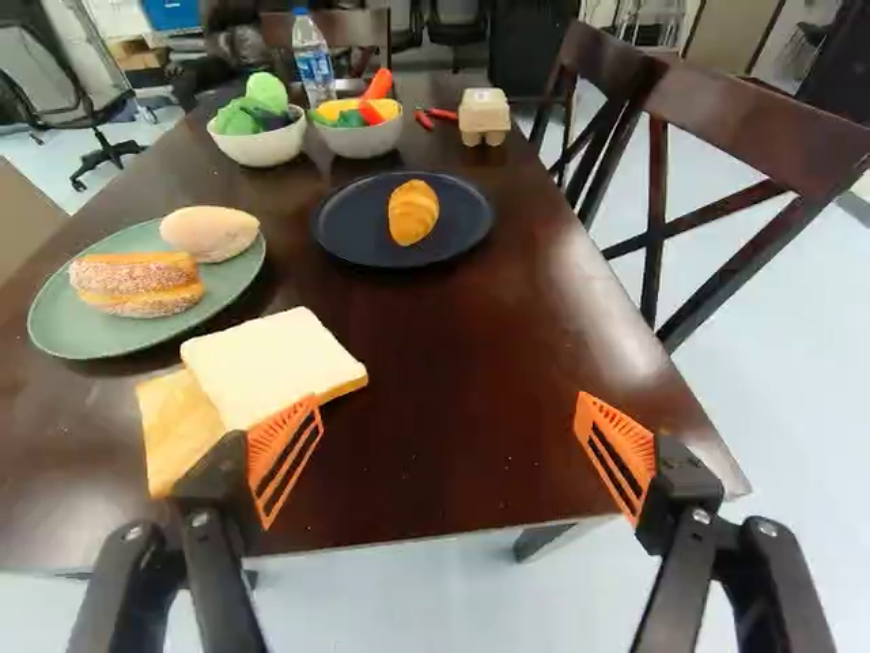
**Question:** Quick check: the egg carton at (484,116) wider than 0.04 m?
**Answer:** Yep

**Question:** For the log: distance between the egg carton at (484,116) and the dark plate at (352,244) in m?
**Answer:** About 0.388 m

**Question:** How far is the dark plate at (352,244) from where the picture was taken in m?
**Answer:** About 0.430 m

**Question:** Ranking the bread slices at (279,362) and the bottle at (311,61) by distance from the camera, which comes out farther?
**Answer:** The bottle

